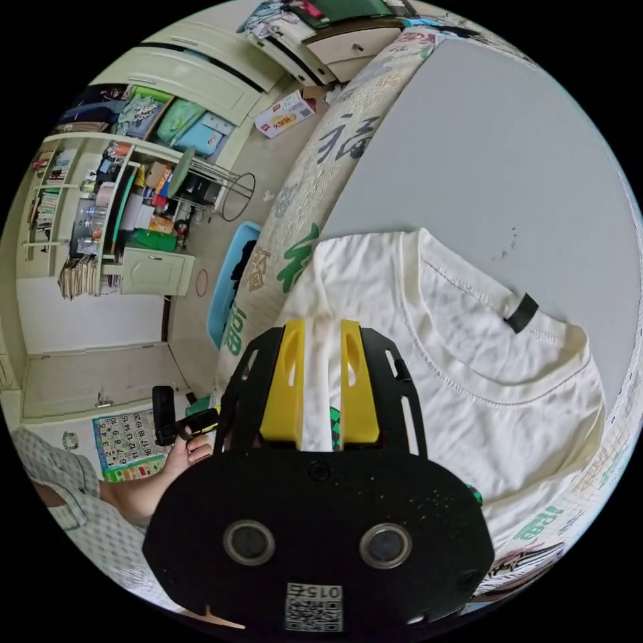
How far is point 315,295 from me, looking through this camera? Use a full sentence.

From the viewpoint of this photo, point 315,295 is 188 millimeters away.

Let me know how far beyond point 232,399 point 346,289 sits along the viewing direction. Use a full sentence.

Point 346,289 is farther from the camera than point 232,399 by 110 millimeters.

what is distance between point 315,295 and point 232,399
Use a full sentence.

The distance of point 315,295 from point 232,399 is about 136 millimeters.

What's the distance to point 372,381 from the camera position? Use a full sentence.

The z-distance from the camera to point 372,381 is 79 millimeters.

Depth check: which is nearer the camera, point 440,316 or point 399,386? Use a full sentence.

Point 440,316 and point 399,386 differ in depth, and the closer of them is point 399,386.

Straight-line distance, point 372,381 to point 399,386? Use a full sentence.

In the real scene, point 372,381 and point 399,386 are separated by 12 millimeters, point to point.

